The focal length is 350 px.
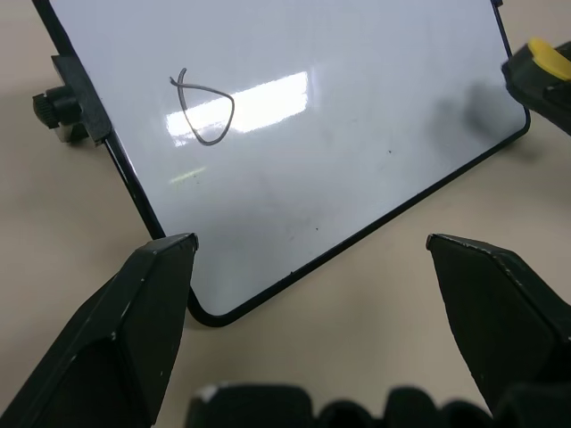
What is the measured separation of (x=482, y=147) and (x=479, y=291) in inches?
7.49

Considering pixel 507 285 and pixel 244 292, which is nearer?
pixel 507 285

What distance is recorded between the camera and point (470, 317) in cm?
8.2

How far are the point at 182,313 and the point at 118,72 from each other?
10.1 centimetres

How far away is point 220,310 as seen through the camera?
0.496ft

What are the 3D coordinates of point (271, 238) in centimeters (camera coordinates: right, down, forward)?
(-0.6, 1.0, 16.3)

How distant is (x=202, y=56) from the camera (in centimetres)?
15.2

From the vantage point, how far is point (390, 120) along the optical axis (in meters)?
0.20

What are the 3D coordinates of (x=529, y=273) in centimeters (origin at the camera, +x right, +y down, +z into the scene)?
(4.9, 1.1, 7.0)

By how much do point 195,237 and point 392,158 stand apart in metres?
0.13

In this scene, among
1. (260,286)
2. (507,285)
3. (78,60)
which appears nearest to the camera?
(507,285)

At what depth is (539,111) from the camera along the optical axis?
0.611 ft

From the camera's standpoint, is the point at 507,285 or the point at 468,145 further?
the point at 468,145

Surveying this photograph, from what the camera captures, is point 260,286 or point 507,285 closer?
point 507,285

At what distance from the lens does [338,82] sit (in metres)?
0.18

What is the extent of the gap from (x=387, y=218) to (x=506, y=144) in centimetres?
12.5

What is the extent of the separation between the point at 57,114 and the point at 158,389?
10.5 cm

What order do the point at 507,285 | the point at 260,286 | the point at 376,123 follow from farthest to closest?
the point at 376,123 → the point at 260,286 → the point at 507,285

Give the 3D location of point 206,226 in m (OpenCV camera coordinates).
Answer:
(-0.034, 0.005, 0.150)

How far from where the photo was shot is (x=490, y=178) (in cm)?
23.1

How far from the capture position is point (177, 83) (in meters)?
0.15

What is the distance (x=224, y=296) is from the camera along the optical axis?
0.15 meters
